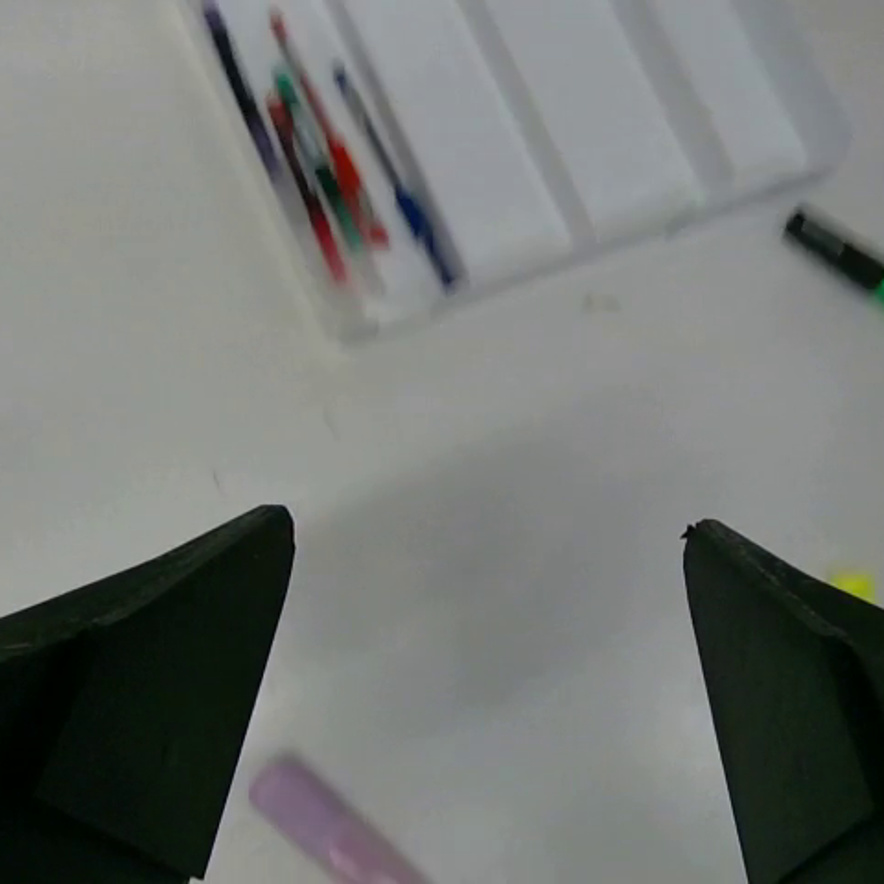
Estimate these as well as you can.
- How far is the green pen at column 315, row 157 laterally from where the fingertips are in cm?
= 10.6 to the left
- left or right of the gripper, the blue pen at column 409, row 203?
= left
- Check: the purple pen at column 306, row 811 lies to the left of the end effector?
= yes
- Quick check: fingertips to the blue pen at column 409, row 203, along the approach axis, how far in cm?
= 28.7
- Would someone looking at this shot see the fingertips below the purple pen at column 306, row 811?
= no
